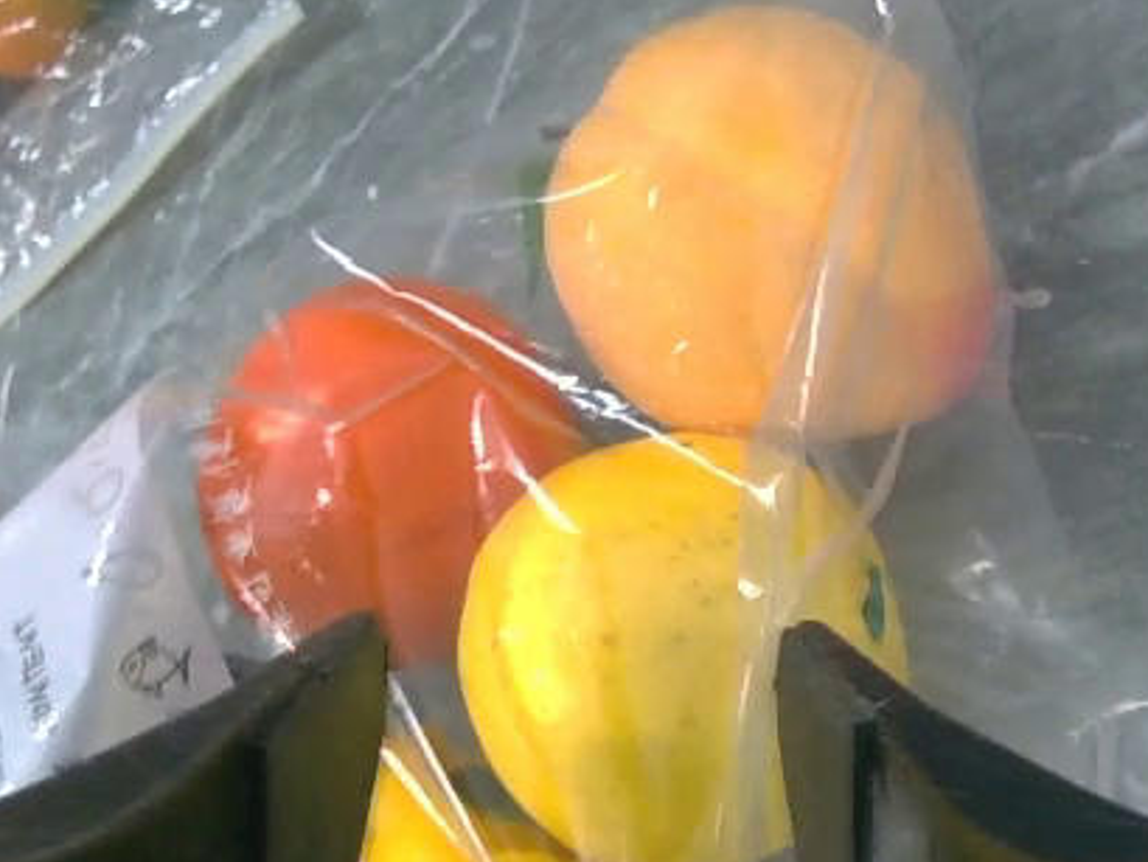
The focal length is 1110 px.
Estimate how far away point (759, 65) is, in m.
0.194
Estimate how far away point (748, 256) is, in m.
0.184
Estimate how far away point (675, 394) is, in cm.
18.8
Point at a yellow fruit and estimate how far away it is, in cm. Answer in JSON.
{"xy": [756, 138], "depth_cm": 18.7}
